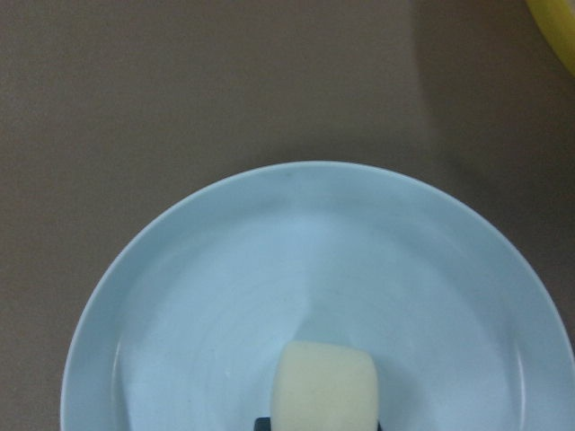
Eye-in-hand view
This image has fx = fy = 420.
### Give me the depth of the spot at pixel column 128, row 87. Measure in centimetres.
16.8 cm

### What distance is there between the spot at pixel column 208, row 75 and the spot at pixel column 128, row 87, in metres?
0.033 m

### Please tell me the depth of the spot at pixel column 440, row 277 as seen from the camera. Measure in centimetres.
16.1 cm

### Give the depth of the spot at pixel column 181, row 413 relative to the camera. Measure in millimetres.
165 mm

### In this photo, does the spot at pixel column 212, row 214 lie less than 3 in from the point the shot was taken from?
no

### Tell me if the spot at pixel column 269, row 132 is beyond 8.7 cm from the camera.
yes

